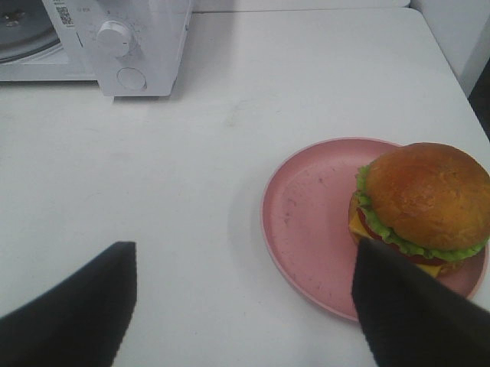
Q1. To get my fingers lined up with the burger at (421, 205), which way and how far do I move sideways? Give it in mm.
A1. 141 right

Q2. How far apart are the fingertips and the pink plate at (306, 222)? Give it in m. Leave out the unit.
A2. 0.287

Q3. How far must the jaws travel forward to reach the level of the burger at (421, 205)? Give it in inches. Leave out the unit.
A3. 6.5

